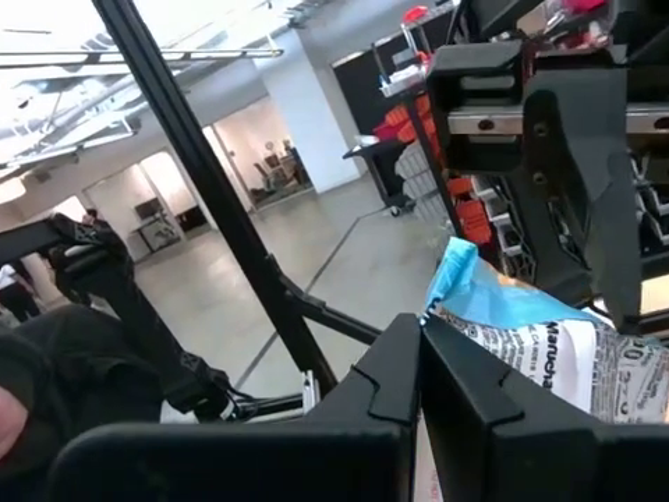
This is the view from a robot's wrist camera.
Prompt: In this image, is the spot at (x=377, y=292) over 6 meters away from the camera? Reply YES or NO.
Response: NO

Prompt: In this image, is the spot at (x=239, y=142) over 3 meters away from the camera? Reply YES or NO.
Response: YES

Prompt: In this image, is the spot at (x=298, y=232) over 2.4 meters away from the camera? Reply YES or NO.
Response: YES

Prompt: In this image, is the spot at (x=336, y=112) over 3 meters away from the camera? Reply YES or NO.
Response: YES

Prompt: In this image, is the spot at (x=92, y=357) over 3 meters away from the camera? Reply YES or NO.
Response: NO

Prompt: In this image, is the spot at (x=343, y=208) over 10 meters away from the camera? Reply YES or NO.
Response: NO

